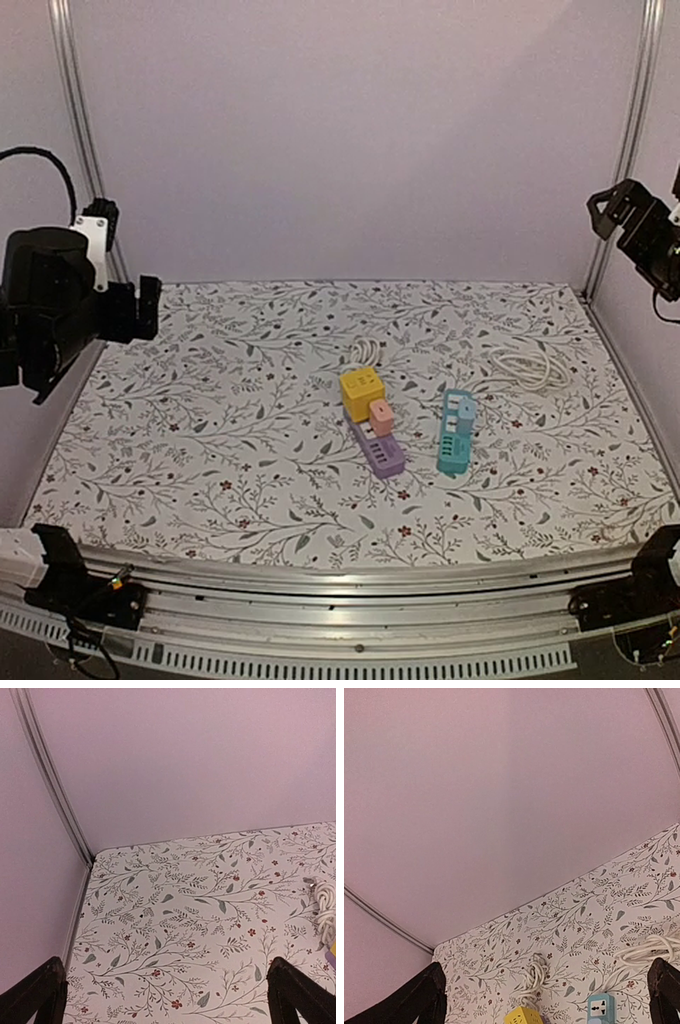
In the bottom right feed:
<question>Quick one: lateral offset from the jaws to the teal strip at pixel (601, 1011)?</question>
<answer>115 millimetres to the right</answer>
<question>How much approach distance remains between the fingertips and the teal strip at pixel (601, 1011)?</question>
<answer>About 171 millimetres</answer>
